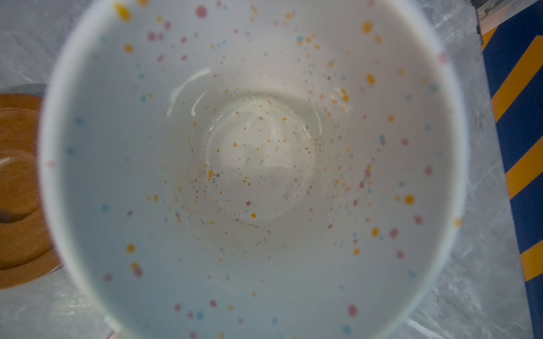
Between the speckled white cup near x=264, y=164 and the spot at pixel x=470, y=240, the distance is 7.1 inches.
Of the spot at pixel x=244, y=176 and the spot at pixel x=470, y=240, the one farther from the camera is the spot at pixel x=470, y=240.
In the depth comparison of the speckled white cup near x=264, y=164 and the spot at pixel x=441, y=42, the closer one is the speckled white cup near x=264, y=164.
